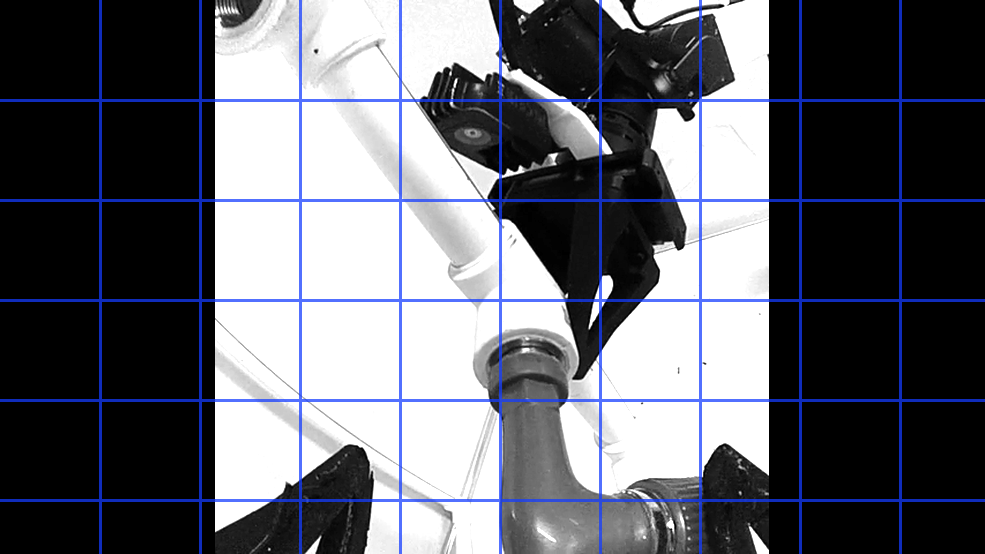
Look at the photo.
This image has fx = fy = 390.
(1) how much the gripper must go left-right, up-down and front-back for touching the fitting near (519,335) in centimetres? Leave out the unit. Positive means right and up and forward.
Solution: [-0.8, 1.2, 4.6]
